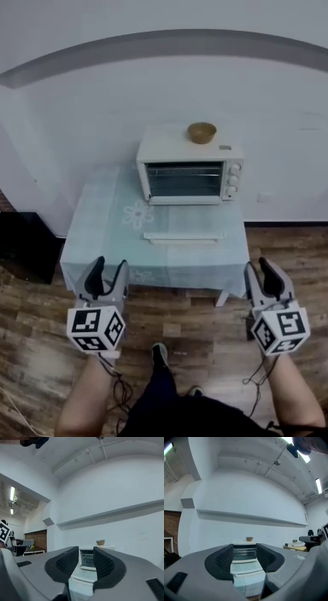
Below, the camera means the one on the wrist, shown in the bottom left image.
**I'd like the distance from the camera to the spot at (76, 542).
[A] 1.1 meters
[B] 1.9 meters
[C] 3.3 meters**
A

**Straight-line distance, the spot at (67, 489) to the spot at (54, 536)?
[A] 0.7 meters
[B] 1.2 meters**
B

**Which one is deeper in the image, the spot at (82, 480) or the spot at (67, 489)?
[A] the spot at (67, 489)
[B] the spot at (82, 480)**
A

